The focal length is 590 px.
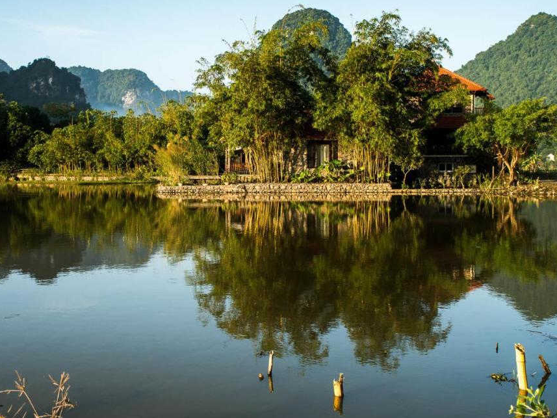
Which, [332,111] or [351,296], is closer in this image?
[351,296]

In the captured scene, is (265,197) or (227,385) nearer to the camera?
(227,385)

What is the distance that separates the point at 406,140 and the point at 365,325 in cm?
2211

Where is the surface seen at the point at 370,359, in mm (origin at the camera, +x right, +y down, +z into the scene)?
(1060, 1743, 6980)

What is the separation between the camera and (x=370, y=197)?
27.4 meters

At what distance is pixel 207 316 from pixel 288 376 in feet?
8.05

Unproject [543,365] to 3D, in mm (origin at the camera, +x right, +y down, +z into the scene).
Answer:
(2939, 1733, 6867)

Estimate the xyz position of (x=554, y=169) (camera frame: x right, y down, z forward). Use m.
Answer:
(19.70, -2.84, 43.44)

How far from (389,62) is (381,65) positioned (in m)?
0.42

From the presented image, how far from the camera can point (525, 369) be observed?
6016mm

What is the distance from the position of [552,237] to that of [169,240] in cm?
1017

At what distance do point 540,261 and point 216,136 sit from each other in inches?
858

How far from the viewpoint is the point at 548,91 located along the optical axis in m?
80.3

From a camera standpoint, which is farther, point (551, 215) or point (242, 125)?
point (242, 125)

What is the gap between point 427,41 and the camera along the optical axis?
2867 centimetres

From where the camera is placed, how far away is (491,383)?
6447 mm

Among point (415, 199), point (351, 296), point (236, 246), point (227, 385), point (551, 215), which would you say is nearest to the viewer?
point (227, 385)

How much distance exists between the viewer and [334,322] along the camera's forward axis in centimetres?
832

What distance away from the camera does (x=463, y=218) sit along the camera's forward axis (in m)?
19.8

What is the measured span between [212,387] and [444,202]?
68.4 feet

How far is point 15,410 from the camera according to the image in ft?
18.0

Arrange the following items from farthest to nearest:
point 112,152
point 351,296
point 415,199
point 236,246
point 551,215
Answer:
point 112,152 → point 415,199 → point 551,215 → point 236,246 → point 351,296

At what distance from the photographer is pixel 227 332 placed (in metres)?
7.91
